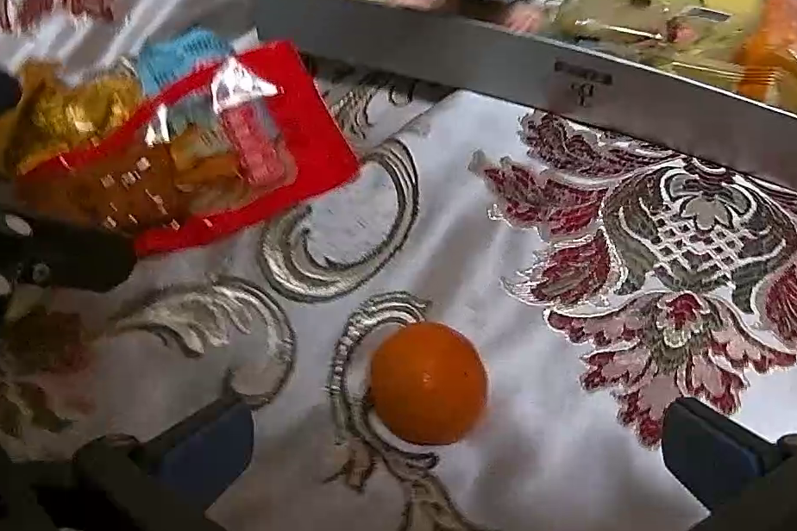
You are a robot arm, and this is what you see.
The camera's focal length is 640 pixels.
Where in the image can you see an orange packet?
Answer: (796, 46)
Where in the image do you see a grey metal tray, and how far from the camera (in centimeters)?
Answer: (624, 89), 24.2 centimetres
